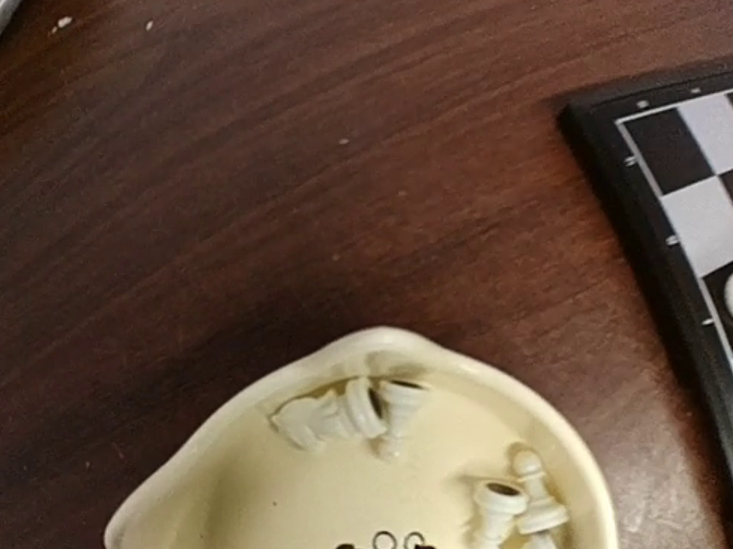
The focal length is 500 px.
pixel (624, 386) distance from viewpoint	0.157 metres
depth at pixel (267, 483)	0.143 metres
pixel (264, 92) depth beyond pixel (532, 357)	0.027 metres
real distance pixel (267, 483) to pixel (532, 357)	0.095 metres
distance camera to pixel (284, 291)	0.168 metres
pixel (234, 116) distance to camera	0.185 metres
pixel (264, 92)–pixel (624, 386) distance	0.173 metres
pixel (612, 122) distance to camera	0.165 metres
